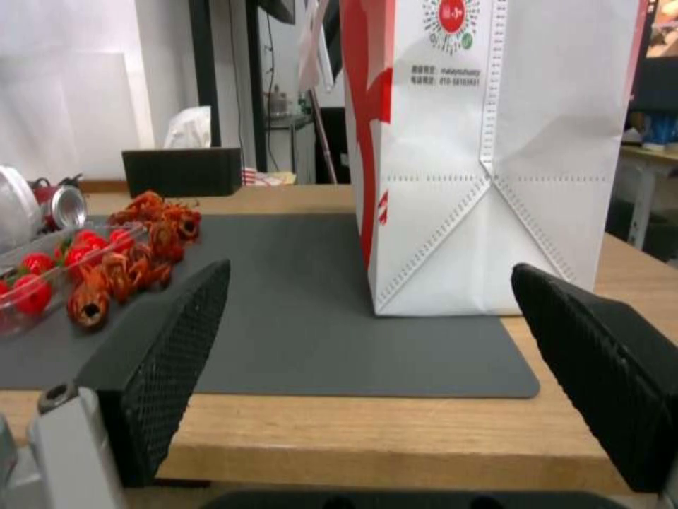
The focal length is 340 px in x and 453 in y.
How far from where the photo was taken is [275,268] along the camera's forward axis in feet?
1.320

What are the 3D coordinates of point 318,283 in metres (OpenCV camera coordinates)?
(-0.022, 0.024, 0.369)

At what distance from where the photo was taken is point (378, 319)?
0.985 ft

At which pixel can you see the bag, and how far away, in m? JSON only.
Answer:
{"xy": [495, 142], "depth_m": 0.270}

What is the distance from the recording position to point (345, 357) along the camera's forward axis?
0.257m

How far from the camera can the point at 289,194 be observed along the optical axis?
2.429 ft

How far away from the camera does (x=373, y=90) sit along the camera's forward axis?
0.284 meters

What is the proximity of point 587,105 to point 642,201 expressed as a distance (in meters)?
1.202

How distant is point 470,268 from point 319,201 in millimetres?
417

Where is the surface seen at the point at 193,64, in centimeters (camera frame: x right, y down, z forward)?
(-42.2, -40.8, 97.8)

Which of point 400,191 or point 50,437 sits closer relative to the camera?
point 50,437

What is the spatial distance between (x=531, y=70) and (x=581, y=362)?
22.6cm

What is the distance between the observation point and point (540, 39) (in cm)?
25.2

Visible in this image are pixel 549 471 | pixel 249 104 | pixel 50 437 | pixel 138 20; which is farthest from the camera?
pixel 249 104

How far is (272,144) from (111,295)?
149.8 cm

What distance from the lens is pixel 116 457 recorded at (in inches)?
2.80

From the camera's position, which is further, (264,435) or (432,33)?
(432,33)

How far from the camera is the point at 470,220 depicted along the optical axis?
0.929ft
